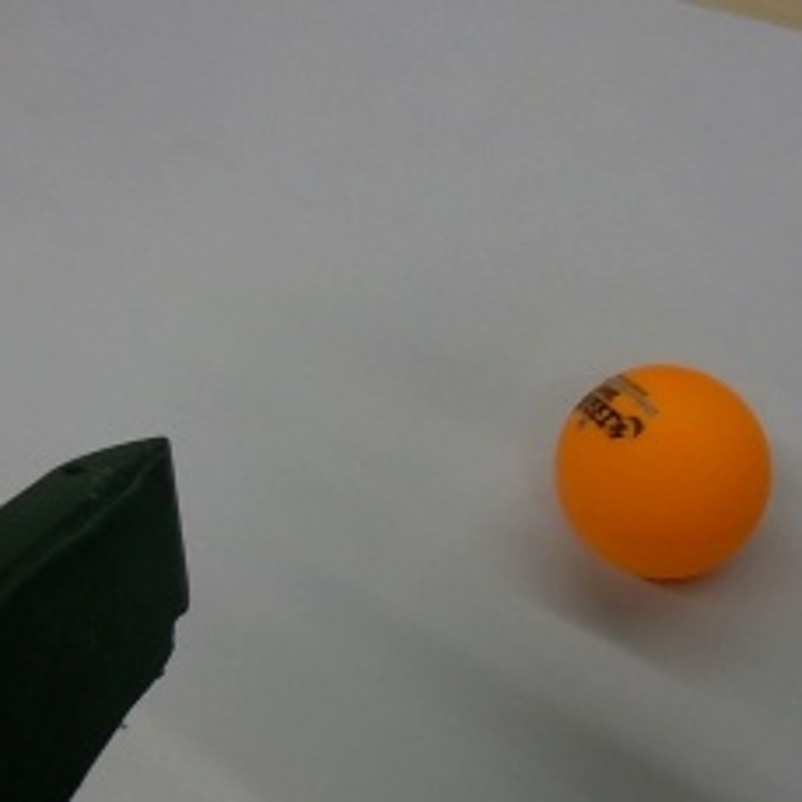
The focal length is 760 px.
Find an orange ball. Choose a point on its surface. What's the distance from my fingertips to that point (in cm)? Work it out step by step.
Where the fingertips would meet: at (545, 463), depth ≈ 11.2 cm
Orange ball: at (663, 474), depth ≈ 12.7 cm
Forward = object depth - fingertip depth = 12.7 - 11.2 = 1.5 cm
Right of the fingertips ≈ 2.1 cm
Down from the fingertips ≈ 0.3 cm
Straight-line distance = sqrt(forward^2 + right^2 + down^2) = sqrt(1.5^2 + 2.1^2 + 0.3^2) = 2.6 cm
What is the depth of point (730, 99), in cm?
23.1
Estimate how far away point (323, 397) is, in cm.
18.0
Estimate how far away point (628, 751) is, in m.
0.138
